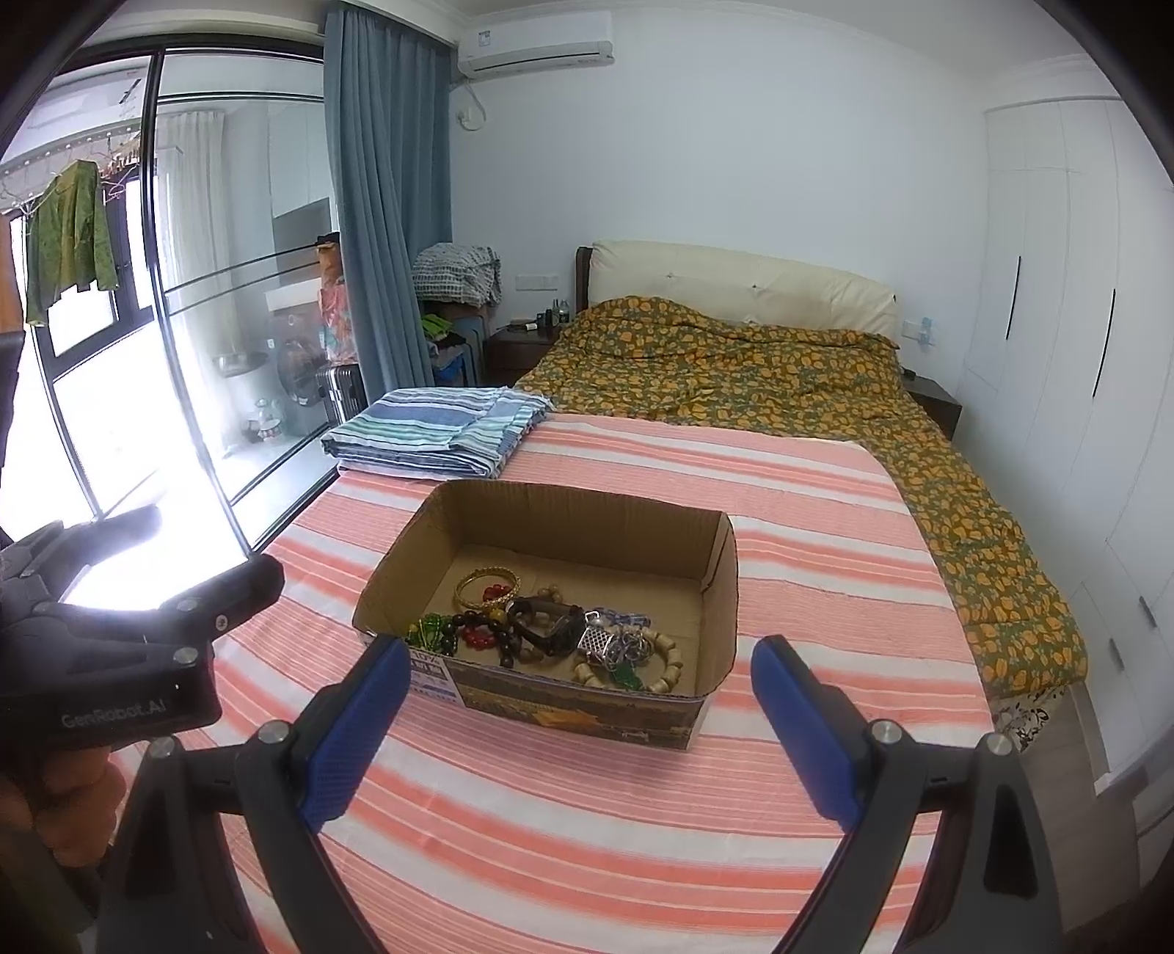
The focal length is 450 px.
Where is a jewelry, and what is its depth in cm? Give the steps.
Position in the image: (486, 571)
Endpoints: (454, 593), (518, 583)
Size in the image = √((518 - 454)² + (593 - 583)²) = 65 px
Actual size ≈ 6.9 cm
Distance = focal length · actual size / size in the image = 450 · 6.9 / 65 = 47.8 cm
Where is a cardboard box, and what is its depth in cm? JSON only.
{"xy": [625, 555], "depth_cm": 46.1}
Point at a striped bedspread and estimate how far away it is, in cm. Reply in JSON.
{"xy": [483, 833], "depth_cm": 25.7}
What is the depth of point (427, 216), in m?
2.08
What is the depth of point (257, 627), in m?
0.40
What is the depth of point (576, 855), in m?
0.24
